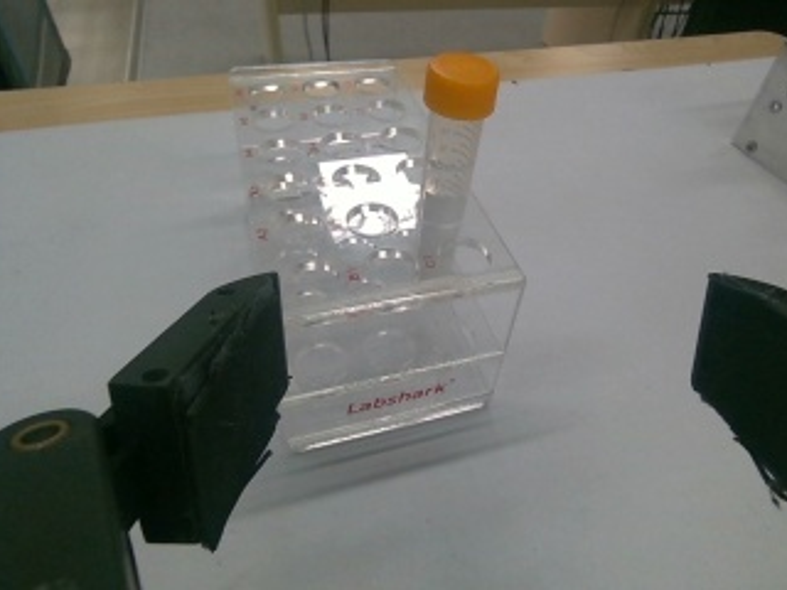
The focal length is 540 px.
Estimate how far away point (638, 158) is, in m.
0.358
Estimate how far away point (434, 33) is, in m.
2.259
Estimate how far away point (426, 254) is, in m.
0.170
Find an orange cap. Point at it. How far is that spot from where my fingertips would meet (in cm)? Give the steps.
Where the fingertips would meet: at (482, 304), depth: about 11.2 cm
Orange cap: at (463, 79), depth: about 14.5 cm
Forward = object depth - fingertip depth = 14.5 - 11.2 = 3.3 cm
Right of the fingertips: about -0.2 cm
Down from the fingertips: about -6.1 cm
Straight-line distance = sqrt(forward^2 + right^2 + down^2) = sqrt(3.3^2 + (-0.2)^2 + (-6.1)^2) = 6.9 cm
